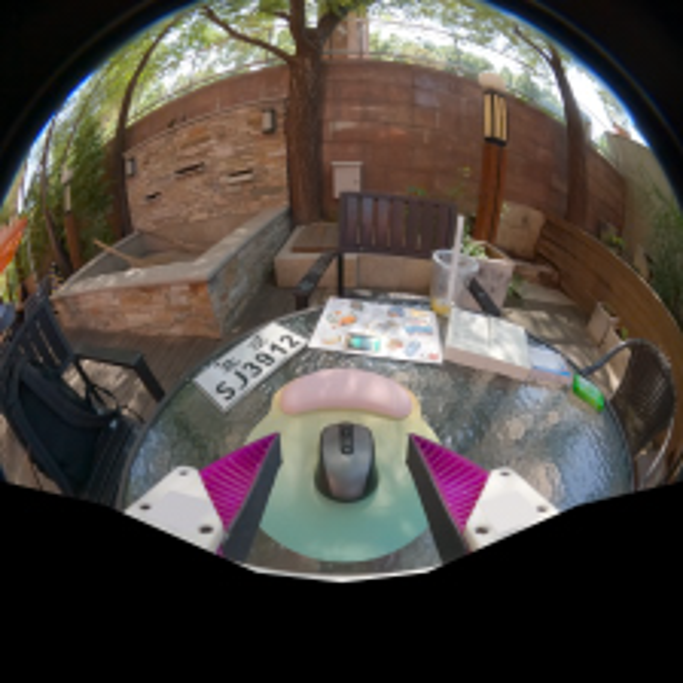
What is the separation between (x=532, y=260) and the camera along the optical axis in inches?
108.05

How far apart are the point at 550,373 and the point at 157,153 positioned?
4199 mm

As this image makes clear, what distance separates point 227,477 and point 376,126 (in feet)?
11.036

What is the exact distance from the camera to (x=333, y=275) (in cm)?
202.5

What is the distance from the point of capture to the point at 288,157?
2.371m

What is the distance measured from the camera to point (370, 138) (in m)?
2.398

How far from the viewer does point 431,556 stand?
182mm

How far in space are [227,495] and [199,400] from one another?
0.291 m

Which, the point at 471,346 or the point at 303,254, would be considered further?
the point at 303,254

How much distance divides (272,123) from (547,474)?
129.11 inches

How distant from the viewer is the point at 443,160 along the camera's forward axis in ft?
8.078

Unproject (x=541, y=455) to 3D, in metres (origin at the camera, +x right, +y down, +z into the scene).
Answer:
(0.267, 0.154, 0.253)

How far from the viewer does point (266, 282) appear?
7.365 ft

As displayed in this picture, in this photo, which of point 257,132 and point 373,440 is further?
point 257,132

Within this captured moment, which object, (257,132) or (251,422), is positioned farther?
(257,132)

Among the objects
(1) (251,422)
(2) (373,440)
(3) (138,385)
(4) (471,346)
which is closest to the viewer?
(2) (373,440)

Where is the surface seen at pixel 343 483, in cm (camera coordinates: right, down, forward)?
(0.1, 13.3, 22.3)

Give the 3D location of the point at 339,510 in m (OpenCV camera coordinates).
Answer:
(-0.002, 0.170, 0.227)

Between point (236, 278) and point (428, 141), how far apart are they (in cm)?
265.4

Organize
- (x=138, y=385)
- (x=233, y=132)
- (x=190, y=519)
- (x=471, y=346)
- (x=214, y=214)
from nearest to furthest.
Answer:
(x=190, y=519) → (x=471, y=346) → (x=138, y=385) → (x=233, y=132) → (x=214, y=214)

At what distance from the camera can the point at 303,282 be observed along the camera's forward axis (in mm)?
781

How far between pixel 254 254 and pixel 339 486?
2.073 m

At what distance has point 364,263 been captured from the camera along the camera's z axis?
6.763 ft
